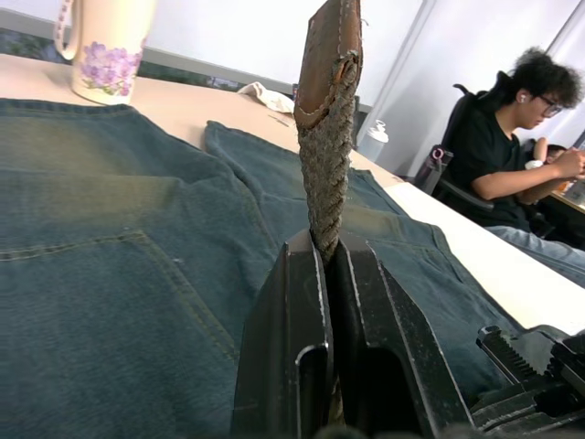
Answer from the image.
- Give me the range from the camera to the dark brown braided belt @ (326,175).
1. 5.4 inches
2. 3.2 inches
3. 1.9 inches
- 2
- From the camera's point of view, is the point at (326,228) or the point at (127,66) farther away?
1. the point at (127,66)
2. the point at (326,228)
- 1
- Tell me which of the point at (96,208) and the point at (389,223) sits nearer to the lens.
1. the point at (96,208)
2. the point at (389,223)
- 1
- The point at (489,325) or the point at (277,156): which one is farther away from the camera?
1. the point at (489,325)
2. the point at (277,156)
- 2
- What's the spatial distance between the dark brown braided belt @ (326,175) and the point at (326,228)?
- 0.5 inches.
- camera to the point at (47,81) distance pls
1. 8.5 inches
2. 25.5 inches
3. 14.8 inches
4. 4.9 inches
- 3
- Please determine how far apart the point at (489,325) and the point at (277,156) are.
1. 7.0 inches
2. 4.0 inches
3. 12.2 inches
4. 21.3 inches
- 3
